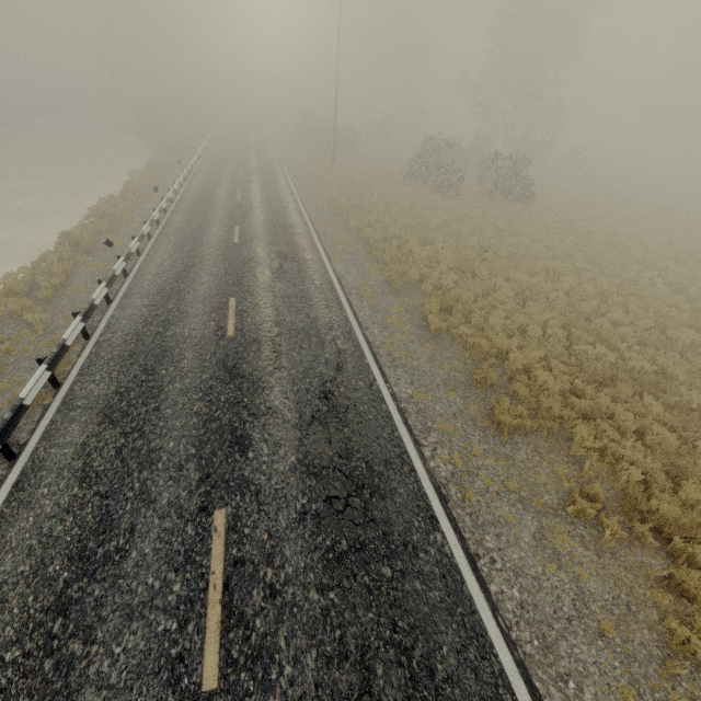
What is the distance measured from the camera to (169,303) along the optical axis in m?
11.1

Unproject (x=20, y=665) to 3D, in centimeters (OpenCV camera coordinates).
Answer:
(-397, 379, 422)

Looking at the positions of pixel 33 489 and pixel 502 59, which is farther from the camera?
pixel 502 59

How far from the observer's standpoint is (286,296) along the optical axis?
38.8 feet

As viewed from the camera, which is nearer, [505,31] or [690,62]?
[505,31]

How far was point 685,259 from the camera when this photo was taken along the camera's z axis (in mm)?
16016

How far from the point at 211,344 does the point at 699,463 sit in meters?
11.5

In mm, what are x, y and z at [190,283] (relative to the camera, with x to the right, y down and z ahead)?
(-5615, -2357, 12266)

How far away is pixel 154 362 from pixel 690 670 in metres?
11.0

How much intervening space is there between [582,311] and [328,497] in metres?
11.2

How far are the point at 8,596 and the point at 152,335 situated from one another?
20.5 feet

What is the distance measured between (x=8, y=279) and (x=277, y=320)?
9635 millimetres

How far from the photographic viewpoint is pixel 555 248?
17.1 metres

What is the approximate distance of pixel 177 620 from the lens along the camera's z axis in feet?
15.1

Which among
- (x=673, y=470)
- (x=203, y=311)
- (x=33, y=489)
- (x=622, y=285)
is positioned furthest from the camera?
(x=622, y=285)

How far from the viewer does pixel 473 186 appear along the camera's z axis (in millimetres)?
27078

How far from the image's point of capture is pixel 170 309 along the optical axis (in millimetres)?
10844

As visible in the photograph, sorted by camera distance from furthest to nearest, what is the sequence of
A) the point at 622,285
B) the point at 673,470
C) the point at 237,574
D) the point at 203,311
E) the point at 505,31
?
1. the point at 505,31
2. the point at 622,285
3. the point at 203,311
4. the point at 673,470
5. the point at 237,574

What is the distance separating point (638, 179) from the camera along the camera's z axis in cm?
3291

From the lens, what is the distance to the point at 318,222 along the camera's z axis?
19.1 m

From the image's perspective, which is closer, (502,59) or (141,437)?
(141,437)
